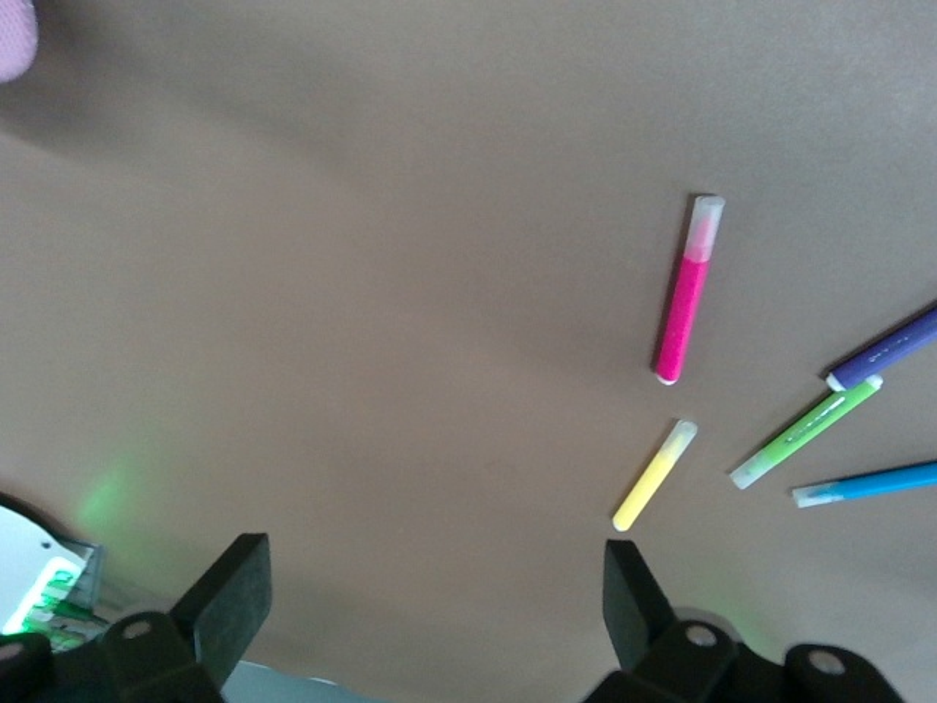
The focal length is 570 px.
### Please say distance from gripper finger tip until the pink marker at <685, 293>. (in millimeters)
250 millimeters

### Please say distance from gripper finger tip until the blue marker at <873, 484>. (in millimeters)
442 millimeters

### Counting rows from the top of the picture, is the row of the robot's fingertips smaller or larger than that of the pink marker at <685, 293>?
larger

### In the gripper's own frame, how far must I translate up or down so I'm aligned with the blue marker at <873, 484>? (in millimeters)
65 millimeters down

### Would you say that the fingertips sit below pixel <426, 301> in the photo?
yes

